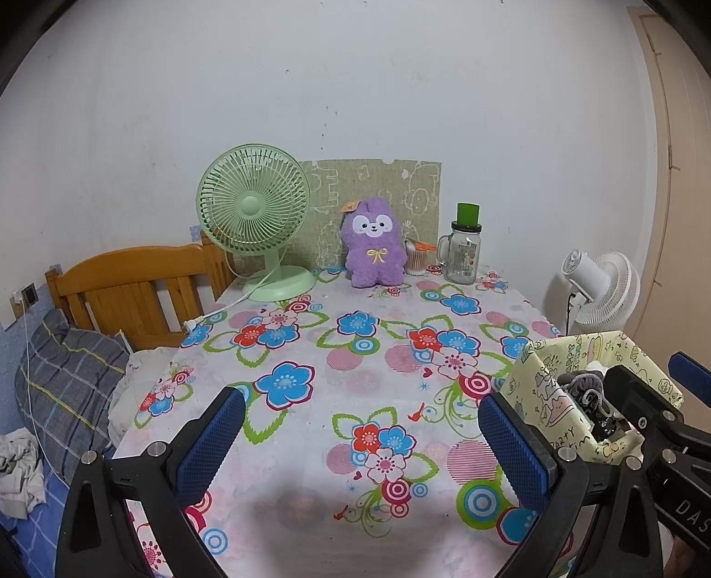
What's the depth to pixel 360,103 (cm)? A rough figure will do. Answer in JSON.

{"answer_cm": 58}

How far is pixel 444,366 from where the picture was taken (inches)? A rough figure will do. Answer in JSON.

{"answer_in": 15}

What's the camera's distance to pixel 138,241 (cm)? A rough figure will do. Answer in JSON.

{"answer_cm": 67}

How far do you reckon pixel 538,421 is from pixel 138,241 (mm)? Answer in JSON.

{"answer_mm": 1001}

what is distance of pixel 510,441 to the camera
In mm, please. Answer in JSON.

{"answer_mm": 71}

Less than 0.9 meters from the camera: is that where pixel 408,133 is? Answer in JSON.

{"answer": true}

